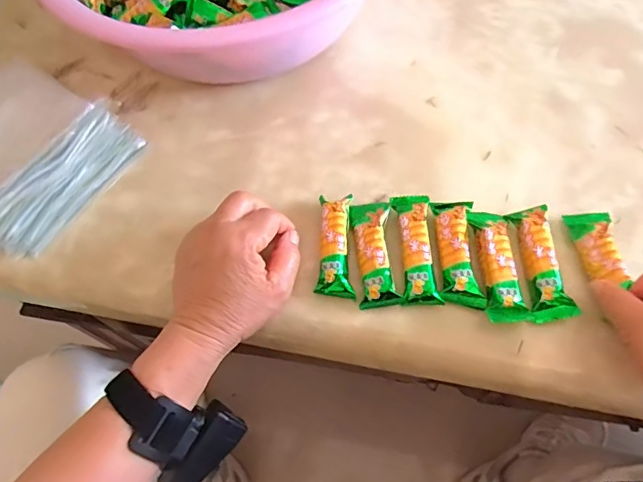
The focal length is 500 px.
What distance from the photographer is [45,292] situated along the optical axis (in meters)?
0.411

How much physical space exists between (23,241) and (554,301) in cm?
40.8

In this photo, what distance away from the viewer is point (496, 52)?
0.485m

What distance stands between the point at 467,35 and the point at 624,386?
0.349 metres

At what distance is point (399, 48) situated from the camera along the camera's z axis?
49.2 centimetres

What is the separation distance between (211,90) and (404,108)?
18.4 centimetres

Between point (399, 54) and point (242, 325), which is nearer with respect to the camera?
point (242, 325)

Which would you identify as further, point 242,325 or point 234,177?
point 234,177

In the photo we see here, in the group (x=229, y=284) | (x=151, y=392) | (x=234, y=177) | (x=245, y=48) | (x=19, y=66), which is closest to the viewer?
(x=151, y=392)

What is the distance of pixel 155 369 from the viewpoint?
320 millimetres

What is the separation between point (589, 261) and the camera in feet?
1.218

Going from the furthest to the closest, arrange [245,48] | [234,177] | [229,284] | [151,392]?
1. [234,177]
2. [245,48]
3. [229,284]
4. [151,392]

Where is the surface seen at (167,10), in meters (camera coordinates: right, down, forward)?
(-0.141, -0.211, 0.450)

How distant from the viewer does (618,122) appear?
17.18 inches

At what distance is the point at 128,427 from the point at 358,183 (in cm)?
25.4

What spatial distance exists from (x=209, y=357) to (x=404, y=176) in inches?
8.71

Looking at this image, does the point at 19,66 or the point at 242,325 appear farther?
the point at 19,66

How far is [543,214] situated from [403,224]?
0.354 feet

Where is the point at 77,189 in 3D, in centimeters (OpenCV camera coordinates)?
(-20.7, -4.4, 41.8)

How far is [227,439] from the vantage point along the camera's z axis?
0.351 meters

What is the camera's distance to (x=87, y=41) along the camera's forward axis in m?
0.505

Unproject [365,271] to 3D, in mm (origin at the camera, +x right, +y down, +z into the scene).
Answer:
(33, 23, 375)

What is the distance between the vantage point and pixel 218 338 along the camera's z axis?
13.38 inches
